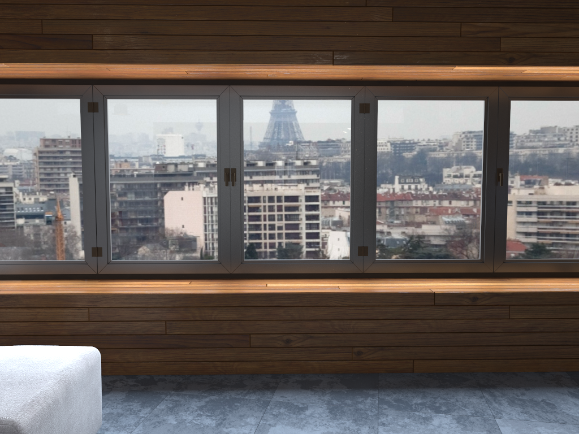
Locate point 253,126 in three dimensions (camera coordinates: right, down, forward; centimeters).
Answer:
(-26, -64, 358)

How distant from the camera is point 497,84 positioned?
3588mm

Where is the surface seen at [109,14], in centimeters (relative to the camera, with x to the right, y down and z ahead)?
(-109, -122, 305)

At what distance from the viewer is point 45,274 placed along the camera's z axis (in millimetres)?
3612

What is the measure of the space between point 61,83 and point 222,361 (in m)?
2.22

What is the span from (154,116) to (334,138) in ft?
4.24

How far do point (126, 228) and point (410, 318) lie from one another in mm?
2071

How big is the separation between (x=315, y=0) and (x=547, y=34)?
4.78 ft

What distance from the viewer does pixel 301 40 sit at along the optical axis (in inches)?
121

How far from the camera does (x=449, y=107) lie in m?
3.60

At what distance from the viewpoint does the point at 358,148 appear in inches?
141

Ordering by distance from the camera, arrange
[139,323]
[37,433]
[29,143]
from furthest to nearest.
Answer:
1. [29,143]
2. [139,323]
3. [37,433]

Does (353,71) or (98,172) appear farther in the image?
(98,172)

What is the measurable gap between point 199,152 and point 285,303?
1248mm

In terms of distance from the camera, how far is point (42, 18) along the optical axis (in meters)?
3.05

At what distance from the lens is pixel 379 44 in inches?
122

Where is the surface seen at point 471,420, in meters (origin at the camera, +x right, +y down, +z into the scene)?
(0.95, 1.06, 2.60)

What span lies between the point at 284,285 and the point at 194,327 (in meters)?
0.66

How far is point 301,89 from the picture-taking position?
3.55 metres

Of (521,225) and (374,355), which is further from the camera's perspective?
(521,225)

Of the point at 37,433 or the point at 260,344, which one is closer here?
the point at 37,433

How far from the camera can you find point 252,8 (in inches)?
121

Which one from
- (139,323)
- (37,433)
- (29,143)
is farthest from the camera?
(29,143)
